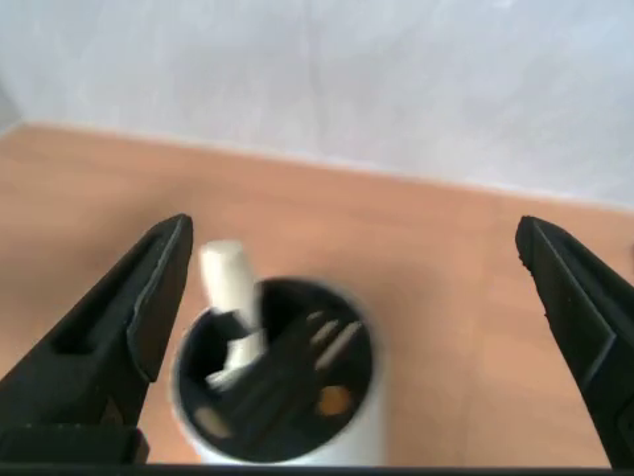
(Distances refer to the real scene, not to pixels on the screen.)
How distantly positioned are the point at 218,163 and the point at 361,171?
295mm

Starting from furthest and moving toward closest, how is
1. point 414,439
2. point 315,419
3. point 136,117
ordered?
point 136,117 > point 414,439 > point 315,419

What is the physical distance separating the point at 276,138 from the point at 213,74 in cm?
15.3

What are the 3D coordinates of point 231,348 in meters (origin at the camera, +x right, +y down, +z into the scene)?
(-0.064, 0.084, 0.329)

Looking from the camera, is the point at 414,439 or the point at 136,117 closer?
the point at 414,439

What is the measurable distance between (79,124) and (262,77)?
20.58 inches

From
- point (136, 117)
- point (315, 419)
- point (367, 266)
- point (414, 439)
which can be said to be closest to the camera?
point (315, 419)

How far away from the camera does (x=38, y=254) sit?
767 mm

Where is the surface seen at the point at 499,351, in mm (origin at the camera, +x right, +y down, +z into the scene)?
(227, 140, 530)

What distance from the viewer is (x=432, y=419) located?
47.6 centimetres

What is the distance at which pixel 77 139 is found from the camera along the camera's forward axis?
39.52 inches

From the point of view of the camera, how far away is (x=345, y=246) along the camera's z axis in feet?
2.28

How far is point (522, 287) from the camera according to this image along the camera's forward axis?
0.59 metres

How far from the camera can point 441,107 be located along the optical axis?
641 mm

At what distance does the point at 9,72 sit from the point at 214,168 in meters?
0.54

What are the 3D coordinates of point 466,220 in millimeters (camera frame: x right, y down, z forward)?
(242, -28, 692)

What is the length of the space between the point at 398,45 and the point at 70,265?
0.63 m

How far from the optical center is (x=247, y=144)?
84.0 cm

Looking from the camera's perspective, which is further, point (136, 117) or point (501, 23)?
point (136, 117)

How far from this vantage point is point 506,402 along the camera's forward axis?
0.48m

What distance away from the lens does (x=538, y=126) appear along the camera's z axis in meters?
0.60

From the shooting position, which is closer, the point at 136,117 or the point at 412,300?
the point at 412,300

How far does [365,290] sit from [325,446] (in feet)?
1.17
